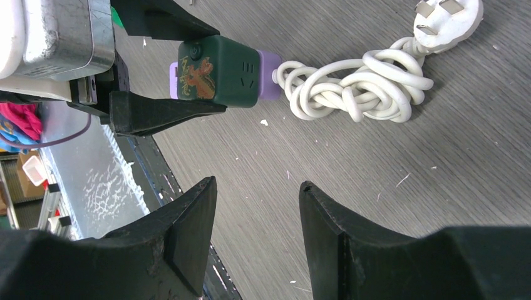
If the photo were mistakenly rotated 180 degrees and then flipped top-to-bottom, which side of centre would the plug be on, right or left? Answer in JSON. -> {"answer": "left"}
For a person standing where the camera is and facing the same way, which hand, left or right, is farther from the plug? Answer in JSON. -> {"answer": "left"}
Would a stick that only spans the distance from the camera to the plug be long enough to touch the purple socket strip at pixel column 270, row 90 from the camera? Answer in JSON. -> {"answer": "no"}
